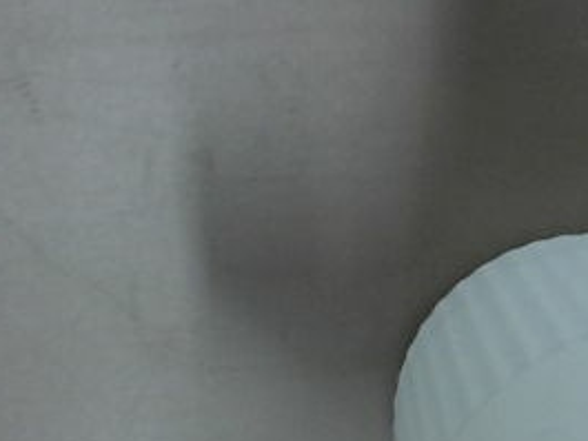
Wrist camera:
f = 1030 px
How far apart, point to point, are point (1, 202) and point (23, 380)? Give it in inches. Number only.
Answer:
1.5
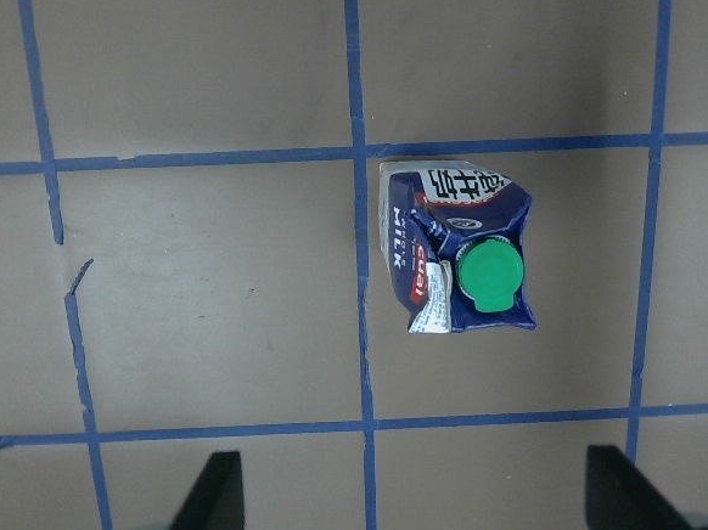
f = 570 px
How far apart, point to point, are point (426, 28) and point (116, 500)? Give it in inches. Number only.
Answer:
19.3
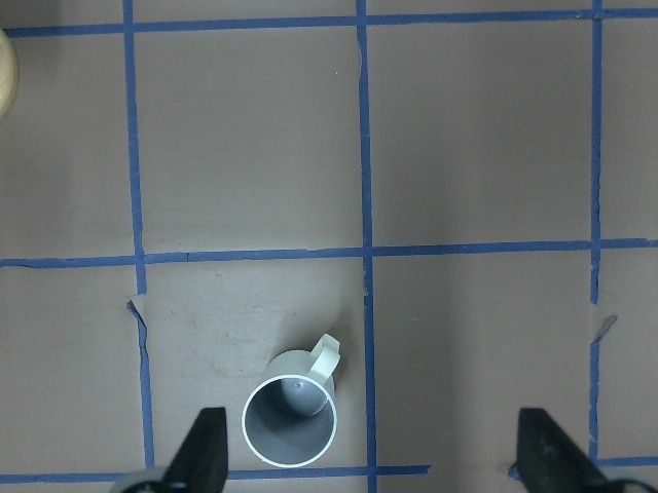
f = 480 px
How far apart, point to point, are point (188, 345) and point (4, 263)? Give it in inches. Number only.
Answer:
8.3
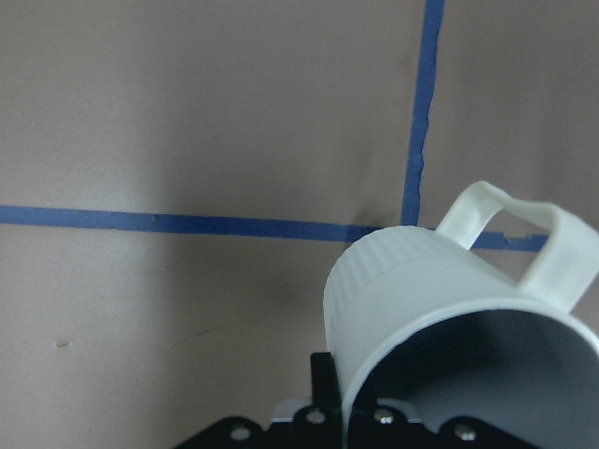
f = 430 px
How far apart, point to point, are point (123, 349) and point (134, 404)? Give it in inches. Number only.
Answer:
1.4
